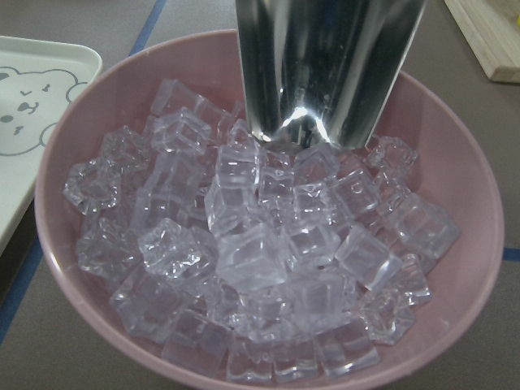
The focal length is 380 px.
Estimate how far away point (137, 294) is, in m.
0.156
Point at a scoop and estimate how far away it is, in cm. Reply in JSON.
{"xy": [322, 60], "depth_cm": 18.5}
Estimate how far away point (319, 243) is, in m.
0.188
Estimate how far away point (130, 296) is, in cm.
15.3
